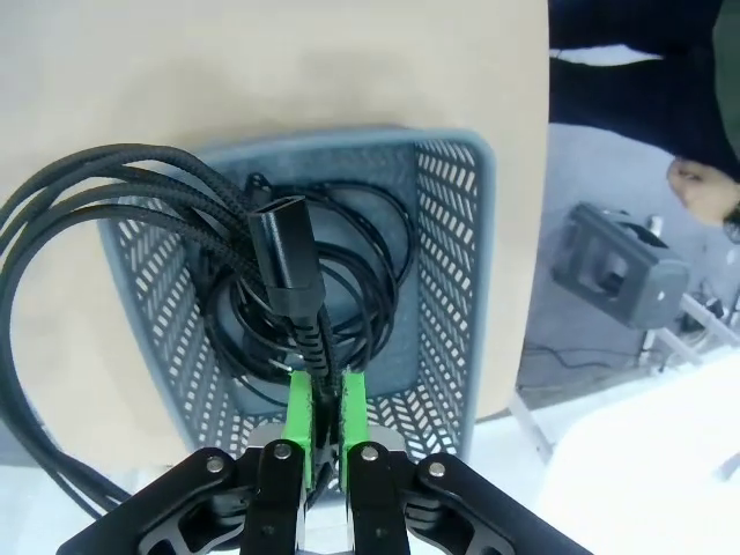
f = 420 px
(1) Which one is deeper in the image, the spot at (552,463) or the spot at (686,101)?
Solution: the spot at (552,463)
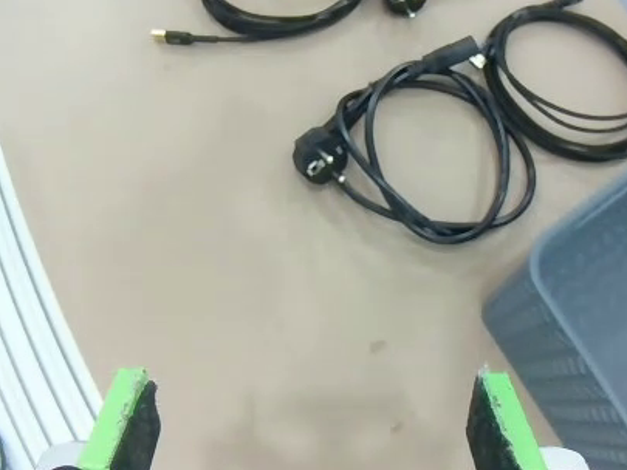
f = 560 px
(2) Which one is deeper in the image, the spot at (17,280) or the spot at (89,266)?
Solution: the spot at (17,280)
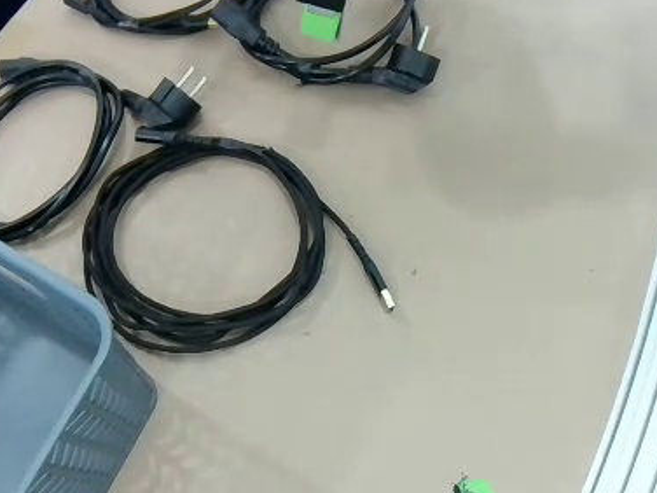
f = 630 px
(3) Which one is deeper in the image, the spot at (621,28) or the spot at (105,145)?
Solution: the spot at (621,28)
